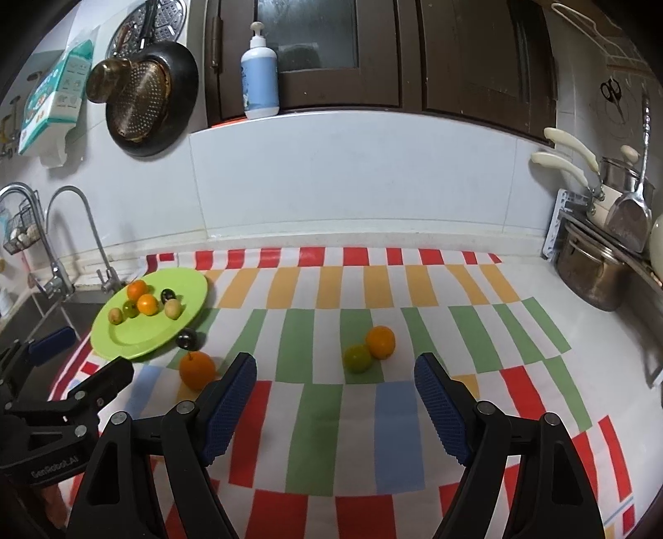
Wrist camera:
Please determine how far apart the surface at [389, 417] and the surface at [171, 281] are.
~39.6 cm

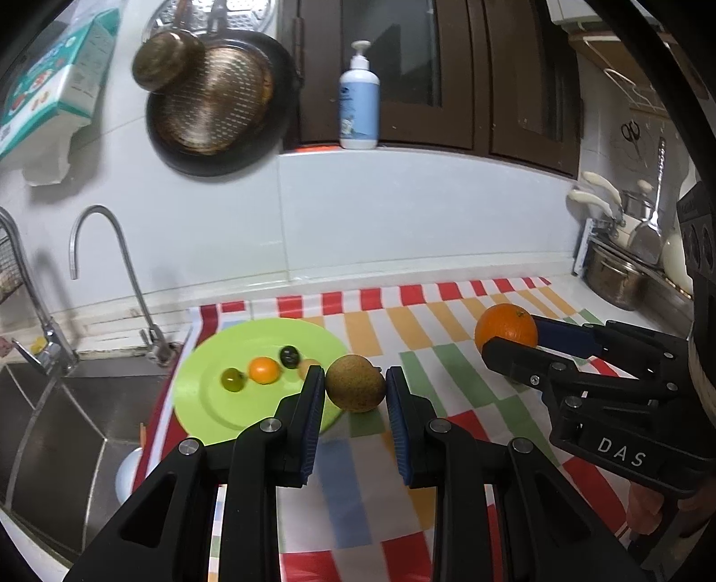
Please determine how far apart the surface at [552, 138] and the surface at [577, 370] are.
~69.6 cm

